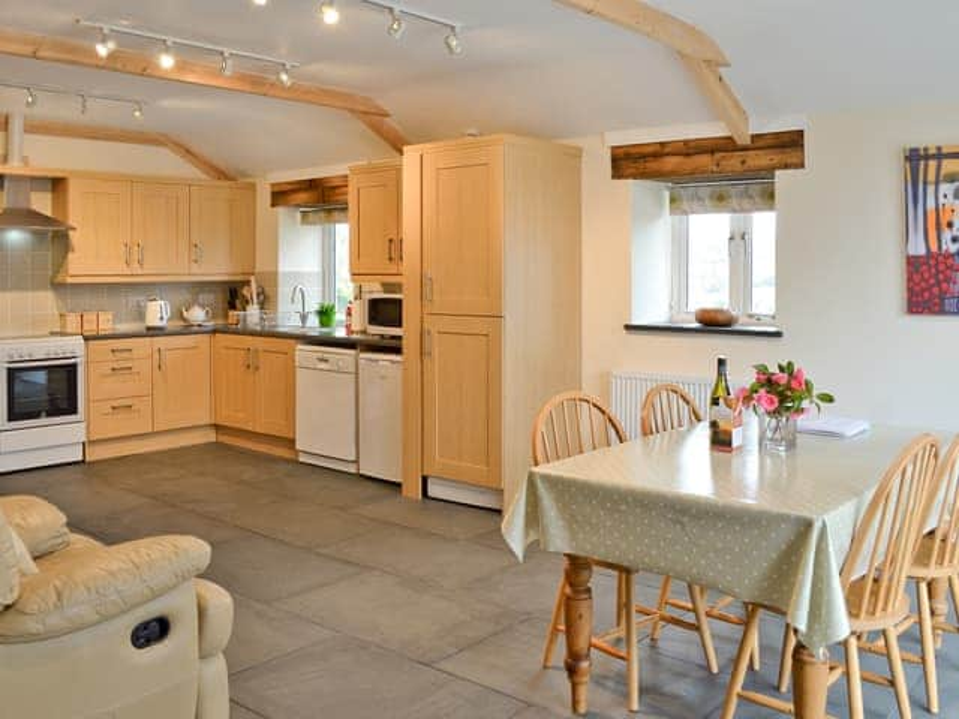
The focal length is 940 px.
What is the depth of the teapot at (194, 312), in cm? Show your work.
Endpoints: (181, 314), (212, 314)
Actual size ≈ 25.5 cm
Size in pixels = 212 - 181 = 31 px
Depth = focal length · actual size / size in pixels = 940 · 25.5 / 31 = 773.2 cm
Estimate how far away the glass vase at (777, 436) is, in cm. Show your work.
Endpoints: (779, 415), (779, 452)
Actual size ≈ 12.6 cm
Size in pixels = 452 - 415 = 37 px
Depth = focal length · actual size / size in pixels = 940 · 12.6 / 37 = 320.1 cm
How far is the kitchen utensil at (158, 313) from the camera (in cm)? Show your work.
Endpoints: (157, 297), (157, 328)
Actual size ≈ 24.3 cm
Size in pixels = 328 - 297 = 31 px
Depth = focal length · actual size / size in pixels = 940 · 24.3 / 31 = 736.8 cm
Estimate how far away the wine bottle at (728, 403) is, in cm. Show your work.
Endpoints: (725, 357), (725, 451)
Actual size ≈ 31.6 cm
Size in pixels = 451 - 357 = 94 px
Depth = focal length · actual size / size in pixels = 940 · 31.6 / 94 = 316.0 cm
